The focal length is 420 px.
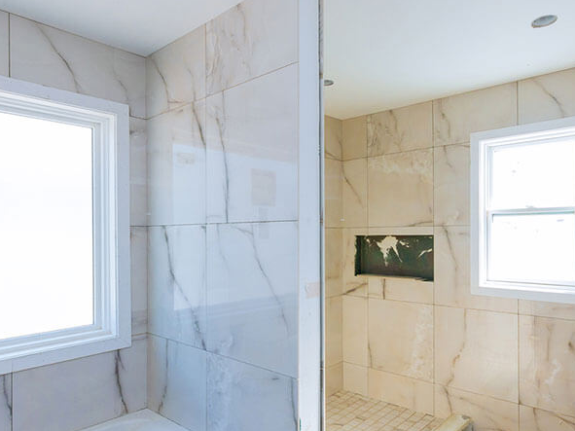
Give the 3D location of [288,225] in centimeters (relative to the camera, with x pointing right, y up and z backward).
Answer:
(1, -4, -162)

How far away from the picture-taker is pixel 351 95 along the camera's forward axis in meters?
3.03

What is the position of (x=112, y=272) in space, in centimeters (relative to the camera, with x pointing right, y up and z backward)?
(-91, -30, -234)

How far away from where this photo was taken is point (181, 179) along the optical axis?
219cm

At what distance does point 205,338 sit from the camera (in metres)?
2.02

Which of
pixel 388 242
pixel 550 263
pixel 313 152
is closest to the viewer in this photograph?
pixel 313 152

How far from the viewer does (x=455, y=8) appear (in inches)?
70.2

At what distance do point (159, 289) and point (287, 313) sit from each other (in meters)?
0.98

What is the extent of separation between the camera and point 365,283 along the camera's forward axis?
354cm

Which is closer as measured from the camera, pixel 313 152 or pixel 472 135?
pixel 313 152

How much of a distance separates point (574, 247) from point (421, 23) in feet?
5.37

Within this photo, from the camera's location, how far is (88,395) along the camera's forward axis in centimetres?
219

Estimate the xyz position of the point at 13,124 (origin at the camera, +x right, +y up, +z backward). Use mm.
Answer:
(-1265, 427, -2124)

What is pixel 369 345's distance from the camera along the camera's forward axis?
3494 millimetres

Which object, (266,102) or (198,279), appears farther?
(198,279)

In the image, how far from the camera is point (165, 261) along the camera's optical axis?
2.29 m

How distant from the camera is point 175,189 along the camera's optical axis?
2.23 meters

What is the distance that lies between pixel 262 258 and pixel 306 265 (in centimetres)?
21

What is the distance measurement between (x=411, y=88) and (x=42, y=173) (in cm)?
223

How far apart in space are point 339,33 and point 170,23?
31.7 inches

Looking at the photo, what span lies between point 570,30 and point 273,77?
1.49 meters

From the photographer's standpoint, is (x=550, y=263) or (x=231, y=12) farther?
(x=550, y=263)

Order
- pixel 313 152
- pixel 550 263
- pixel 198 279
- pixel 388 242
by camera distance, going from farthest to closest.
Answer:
pixel 388 242
pixel 550 263
pixel 198 279
pixel 313 152
